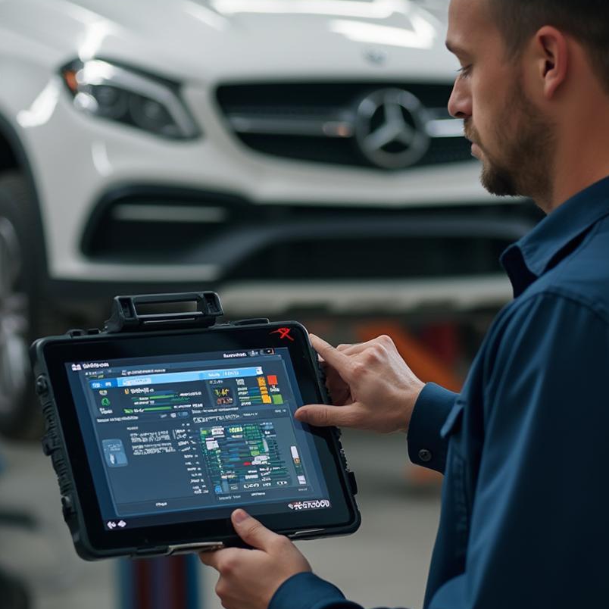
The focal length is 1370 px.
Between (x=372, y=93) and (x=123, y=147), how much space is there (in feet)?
2.16

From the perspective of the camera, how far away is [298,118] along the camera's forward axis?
3.38 m

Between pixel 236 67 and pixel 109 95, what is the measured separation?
1.04 ft

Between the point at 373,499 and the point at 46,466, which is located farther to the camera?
the point at 46,466

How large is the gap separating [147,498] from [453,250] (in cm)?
234

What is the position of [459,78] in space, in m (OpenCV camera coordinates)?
(0.13, -0.19, 1.14)

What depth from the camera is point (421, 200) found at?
3407mm

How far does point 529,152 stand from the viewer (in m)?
1.05

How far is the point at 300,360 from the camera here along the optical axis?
4.28ft

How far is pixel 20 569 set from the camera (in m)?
4.47

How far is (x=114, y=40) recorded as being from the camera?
322 cm

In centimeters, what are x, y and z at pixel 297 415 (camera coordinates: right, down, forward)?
(-1, 10, 125)

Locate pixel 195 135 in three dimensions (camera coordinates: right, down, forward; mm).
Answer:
(-258, -400, 3247)

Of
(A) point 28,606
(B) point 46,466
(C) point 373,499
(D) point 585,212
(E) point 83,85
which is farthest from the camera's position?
(B) point 46,466

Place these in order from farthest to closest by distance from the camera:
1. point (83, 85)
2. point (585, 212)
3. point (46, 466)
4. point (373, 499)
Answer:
point (46, 466), point (373, 499), point (83, 85), point (585, 212)

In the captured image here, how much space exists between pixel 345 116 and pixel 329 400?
2.14 metres

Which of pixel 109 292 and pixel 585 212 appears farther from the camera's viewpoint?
pixel 109 292

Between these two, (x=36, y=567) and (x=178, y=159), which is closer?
(x=178, y=159)

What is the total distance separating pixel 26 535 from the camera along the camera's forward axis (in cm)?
488

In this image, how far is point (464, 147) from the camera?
11.6 ft

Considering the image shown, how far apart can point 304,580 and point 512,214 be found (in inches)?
99.3

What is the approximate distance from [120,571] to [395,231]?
42.3 inches

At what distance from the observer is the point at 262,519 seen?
1190 millimetres
